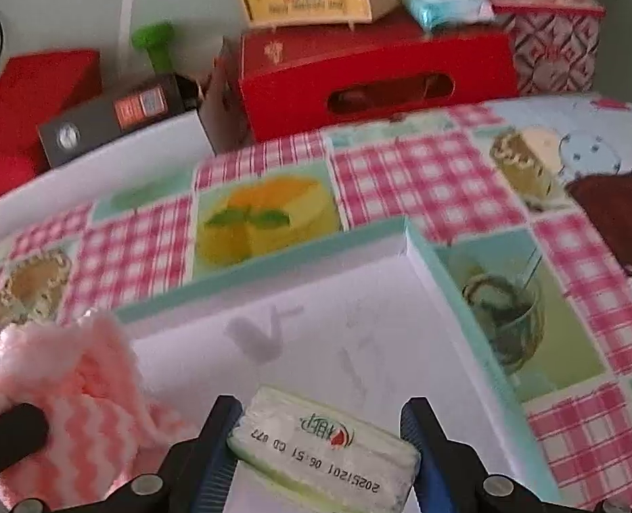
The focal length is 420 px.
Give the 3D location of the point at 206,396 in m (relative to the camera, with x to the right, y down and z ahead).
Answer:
(-0.063, 0.079, 0.221)

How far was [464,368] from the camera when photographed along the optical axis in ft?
0.66

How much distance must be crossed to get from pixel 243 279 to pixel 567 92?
0.58 meters

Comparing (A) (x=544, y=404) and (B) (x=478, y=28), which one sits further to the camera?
(B) (x=478, y=28)

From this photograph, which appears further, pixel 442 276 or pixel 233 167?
pixel 233 167

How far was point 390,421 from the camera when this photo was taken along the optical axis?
190 millimetres

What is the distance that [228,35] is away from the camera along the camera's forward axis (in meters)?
0.63

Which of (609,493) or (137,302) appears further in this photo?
(137,302)

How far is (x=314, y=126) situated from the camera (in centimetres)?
46.0

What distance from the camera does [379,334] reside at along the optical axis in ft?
0.74

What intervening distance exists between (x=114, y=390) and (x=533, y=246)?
25.8cm

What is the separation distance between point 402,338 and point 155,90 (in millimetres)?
372

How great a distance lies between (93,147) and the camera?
0.42 m

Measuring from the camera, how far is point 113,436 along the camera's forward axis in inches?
5.91

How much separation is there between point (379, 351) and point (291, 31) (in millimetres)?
491

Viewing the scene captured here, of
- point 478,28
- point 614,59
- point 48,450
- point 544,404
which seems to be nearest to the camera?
point 48,450

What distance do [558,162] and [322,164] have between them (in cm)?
19.9

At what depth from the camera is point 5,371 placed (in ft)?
0.42

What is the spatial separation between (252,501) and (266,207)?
217 millimetres

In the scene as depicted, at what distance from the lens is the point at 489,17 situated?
0.42 meters

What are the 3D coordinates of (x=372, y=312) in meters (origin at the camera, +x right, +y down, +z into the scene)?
(0.033, 0.032, 0.237)

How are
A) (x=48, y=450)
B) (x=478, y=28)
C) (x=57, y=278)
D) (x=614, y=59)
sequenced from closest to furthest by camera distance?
(x=48, y=450) < (x=57, y=278) < (x=478, y=28) < (x=614, y=59)

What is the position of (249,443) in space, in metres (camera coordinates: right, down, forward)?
(-0.017, 0.048, 0.099)
